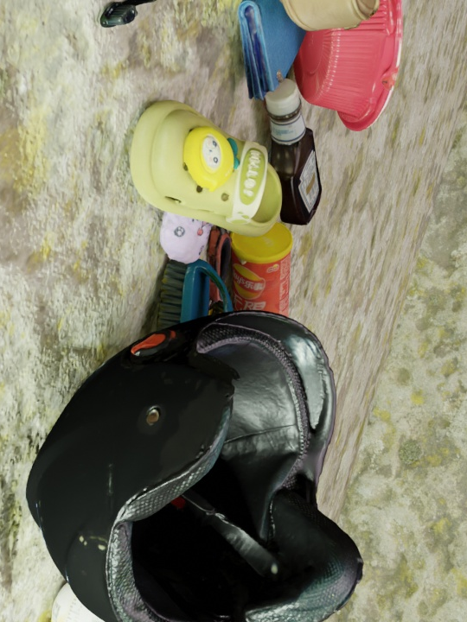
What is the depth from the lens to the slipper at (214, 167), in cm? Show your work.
Edges: (129, 147), (281, 193)
Physical size across the view ≈ 13.5 cm
Size in pixels = √((281 − 129)² + (193 − 147)²) = 159 px
Focal length ≈ 790 px
Depth = focal length × physical size ÷ size in pixels = 790 × 13.5 ÷ 159 = 67.1 cm
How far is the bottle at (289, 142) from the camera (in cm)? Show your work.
Edges: (281, 80), (303, 225)
Physical size across the view ≈ 17.0 cm
Size in pixels = √((303 − 281)² + (225 − 80)²) = 147 px
Depth = focal length × physical size ÷ size in pixels = 790 × 17.0 ÷ 147 = 91.4 cm
